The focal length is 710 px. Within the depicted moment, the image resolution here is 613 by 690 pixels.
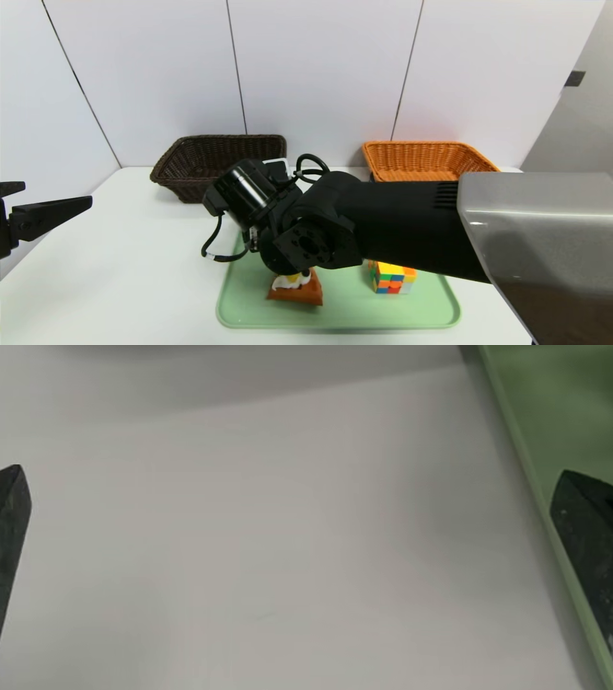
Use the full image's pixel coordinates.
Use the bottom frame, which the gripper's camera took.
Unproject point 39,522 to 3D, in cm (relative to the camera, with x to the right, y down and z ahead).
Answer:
(-14.5, 0.3, 37.2)

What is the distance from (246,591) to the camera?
359 mm

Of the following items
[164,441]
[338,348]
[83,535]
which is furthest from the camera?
[338,348]

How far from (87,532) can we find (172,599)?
62 mm

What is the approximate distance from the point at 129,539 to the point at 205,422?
8.1cm

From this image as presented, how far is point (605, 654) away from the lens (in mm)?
345

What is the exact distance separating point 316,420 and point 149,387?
0.330 ft

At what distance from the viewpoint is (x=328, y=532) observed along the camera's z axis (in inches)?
14.73

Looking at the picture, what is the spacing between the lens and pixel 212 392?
411 mm

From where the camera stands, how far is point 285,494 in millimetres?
383

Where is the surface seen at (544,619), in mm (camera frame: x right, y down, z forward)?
(115, 50, 357)

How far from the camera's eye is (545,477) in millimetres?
388

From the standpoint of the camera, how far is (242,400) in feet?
1.341

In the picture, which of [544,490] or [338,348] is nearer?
[544,490]

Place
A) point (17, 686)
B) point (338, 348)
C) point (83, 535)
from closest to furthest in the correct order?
point (17, 686) < point (83, 535) < point (338, 348)

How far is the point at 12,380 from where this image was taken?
41.2 centimetres

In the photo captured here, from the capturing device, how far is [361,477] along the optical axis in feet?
1.275

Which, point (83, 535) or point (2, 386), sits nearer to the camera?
point (83, 535)

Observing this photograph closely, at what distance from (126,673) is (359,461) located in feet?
0.549

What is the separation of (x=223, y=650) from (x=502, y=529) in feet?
0.514

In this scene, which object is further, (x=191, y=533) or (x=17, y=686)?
(x=191, y=533)

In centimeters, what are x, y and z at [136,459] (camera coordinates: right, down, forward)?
(-9.6, -3.3, 39.0)

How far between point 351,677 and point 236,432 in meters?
0.150
